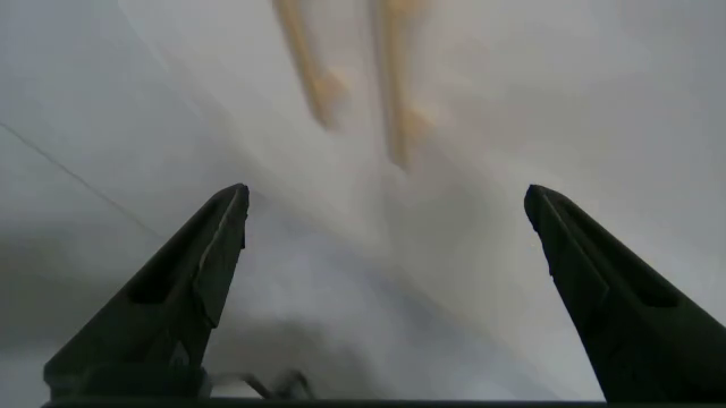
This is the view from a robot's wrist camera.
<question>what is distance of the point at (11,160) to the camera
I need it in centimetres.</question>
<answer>46.0</answer>
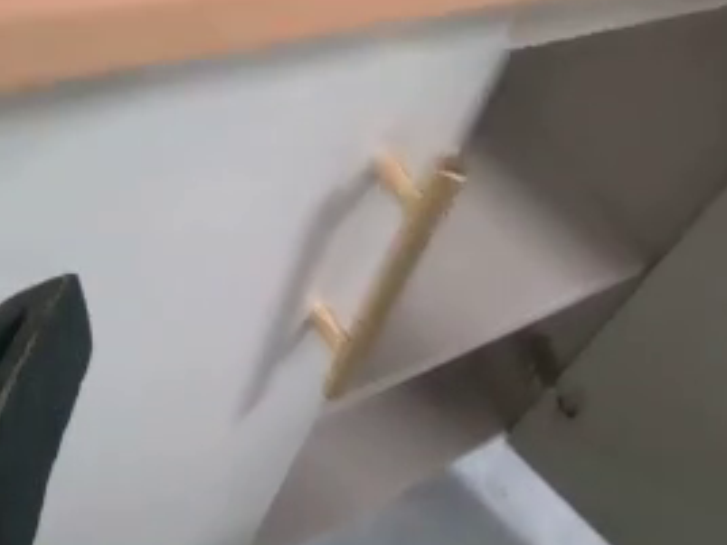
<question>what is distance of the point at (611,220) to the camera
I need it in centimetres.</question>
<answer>76.9</answer>
